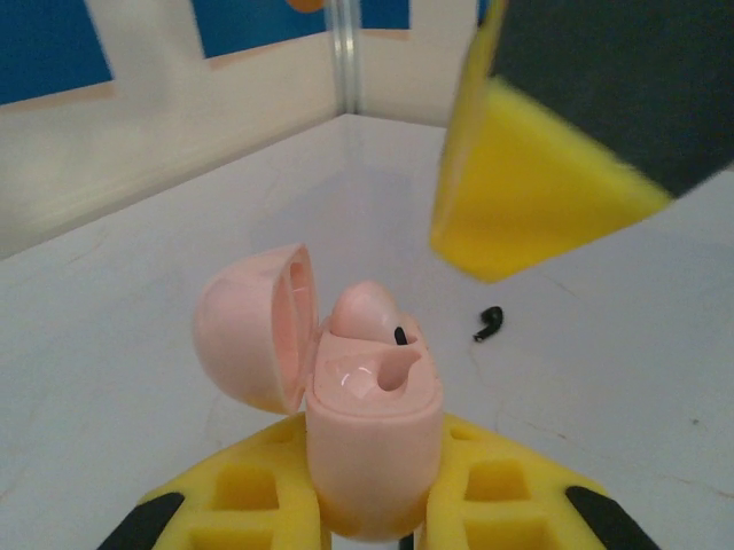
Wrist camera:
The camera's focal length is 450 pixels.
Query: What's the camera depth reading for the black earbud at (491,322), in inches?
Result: 12.4in
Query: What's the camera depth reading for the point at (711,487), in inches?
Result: 8.4in
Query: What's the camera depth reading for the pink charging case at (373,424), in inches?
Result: 2.3in
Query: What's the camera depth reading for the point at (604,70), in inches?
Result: 2.7in
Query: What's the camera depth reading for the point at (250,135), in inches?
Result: 26.7in
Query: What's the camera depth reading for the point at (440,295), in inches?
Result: 13.8in
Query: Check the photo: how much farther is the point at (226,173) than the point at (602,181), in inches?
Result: 20.4in
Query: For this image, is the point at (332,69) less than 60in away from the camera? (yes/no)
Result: Yes
